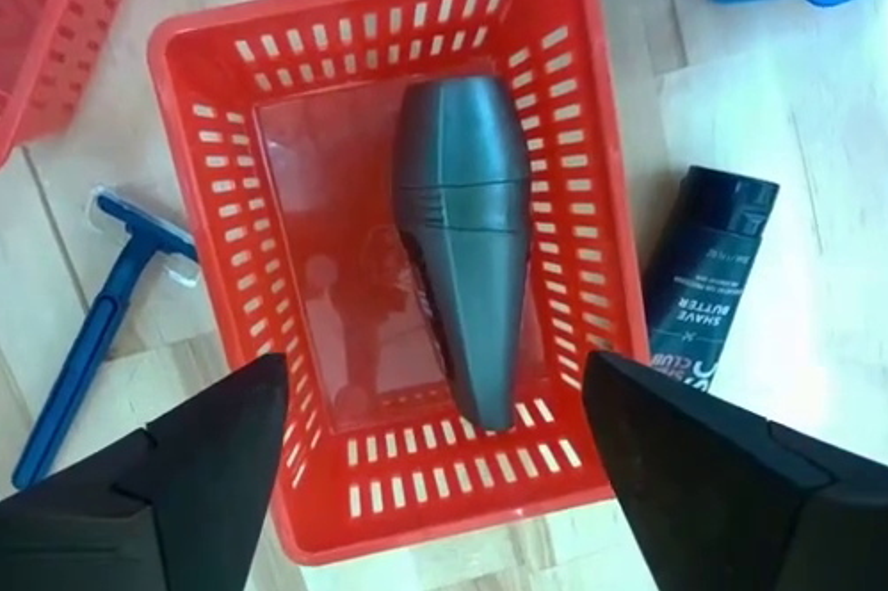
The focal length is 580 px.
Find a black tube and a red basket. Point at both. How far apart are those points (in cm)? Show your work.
Black tube: at (694, 278), depth ≈ 19.5 cm
Red basket: at (283, 72), depth ≈ 17.7 cm
Offset in the image plane ≈ 14.9 cm
Depth offset = 19.5 - 17.7 = 1.8 cm
Distance = √(offset in the image plane² + depth offset²) = √(14.9² + 1.8²) = 15.0 cm
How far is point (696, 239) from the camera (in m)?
0.19
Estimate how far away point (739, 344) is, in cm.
22.4
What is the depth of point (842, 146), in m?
0.21
